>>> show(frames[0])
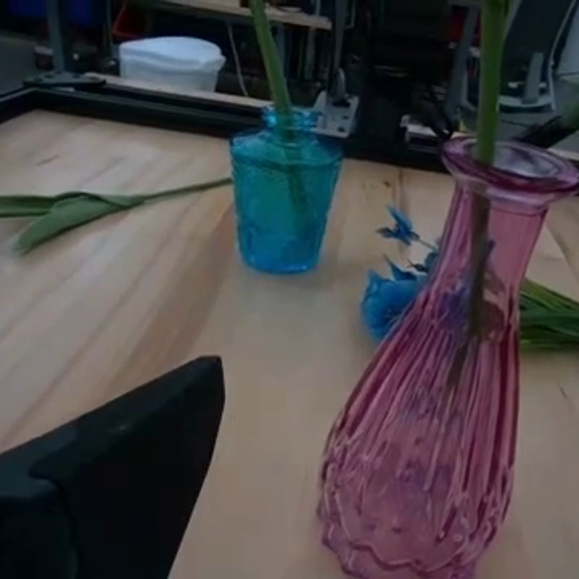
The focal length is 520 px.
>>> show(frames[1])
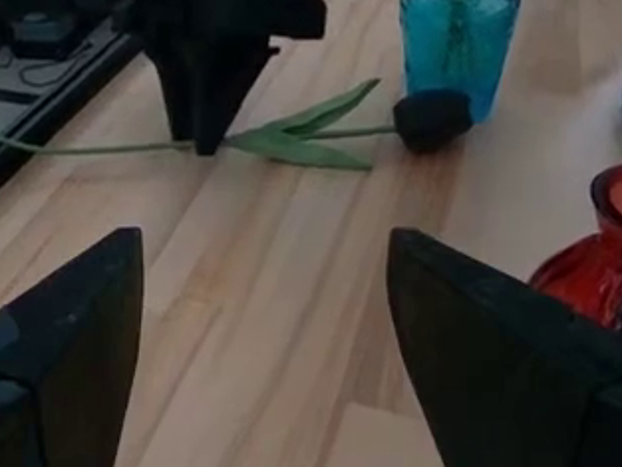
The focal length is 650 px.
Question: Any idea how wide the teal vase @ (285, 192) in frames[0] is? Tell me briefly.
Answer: Best guess: 6.2 centimeters.

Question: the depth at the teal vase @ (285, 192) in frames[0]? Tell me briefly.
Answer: The depth is 31.4 centimeters.

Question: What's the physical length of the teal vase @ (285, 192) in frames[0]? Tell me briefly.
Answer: close to 10.6 centimeters

